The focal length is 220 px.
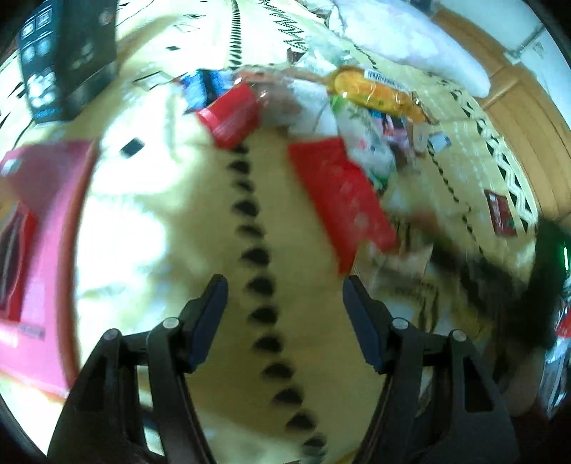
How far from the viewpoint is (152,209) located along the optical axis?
12.5 cm

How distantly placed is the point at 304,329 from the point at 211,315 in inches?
2.73

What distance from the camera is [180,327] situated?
6.8cm

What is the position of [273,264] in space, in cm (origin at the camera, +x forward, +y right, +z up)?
(14.0, -0.6, -2.3)

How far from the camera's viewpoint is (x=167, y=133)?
149 mm

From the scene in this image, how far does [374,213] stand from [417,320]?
102 mm

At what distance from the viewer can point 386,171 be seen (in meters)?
0.174

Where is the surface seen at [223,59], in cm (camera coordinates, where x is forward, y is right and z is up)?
(21.7, -7.5, 22.0)

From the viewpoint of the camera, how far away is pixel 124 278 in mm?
105

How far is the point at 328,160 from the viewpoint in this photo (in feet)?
0.561

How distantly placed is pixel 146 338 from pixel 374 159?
194 mm

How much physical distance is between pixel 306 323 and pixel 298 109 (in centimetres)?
18.1

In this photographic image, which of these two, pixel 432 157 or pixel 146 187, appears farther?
pixel 432 157

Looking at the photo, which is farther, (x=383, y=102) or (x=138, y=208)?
(x=383, y=102)

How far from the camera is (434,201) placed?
0.240m

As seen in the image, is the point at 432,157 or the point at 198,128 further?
the point at 432,157

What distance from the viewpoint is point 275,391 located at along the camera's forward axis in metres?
0.104

